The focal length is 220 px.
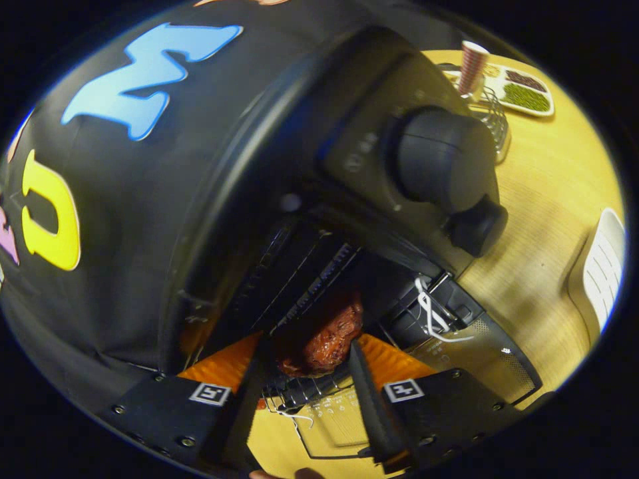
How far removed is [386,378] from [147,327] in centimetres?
62.9

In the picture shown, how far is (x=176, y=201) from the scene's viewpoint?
0.330 metres

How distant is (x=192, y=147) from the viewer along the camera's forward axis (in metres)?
0.291

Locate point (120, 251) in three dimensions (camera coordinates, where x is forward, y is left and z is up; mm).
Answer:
(314, 436, -26)

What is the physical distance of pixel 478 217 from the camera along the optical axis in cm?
7.9

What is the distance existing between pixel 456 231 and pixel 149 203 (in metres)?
0.450

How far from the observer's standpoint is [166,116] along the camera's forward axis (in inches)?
9.41

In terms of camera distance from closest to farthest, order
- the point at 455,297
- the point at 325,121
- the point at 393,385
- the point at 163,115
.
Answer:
the point at 325,121 → the point at 393,385 → the point at 455,297 → the point at 163,115

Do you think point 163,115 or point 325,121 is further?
point 163,115

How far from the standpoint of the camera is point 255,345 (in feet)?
0.345

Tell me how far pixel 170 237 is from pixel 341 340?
427mm

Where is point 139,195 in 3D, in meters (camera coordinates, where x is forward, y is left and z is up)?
(0.287, 0.336, 0.099)

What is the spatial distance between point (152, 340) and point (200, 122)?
63.5cm

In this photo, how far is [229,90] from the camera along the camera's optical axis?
0.260 meters

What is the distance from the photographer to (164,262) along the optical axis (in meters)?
0.389

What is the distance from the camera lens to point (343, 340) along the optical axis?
0.106 m

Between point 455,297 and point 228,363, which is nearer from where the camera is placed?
point 228,363

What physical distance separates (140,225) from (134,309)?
0.279 metres

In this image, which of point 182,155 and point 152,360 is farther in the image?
point 152,360

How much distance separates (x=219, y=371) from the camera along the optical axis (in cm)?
7.2

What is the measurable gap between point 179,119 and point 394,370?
0.448m

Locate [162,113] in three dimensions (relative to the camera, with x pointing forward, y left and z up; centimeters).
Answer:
(23.7, 27.4, 26.4)

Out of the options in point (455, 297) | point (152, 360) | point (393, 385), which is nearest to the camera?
point (393, 385)
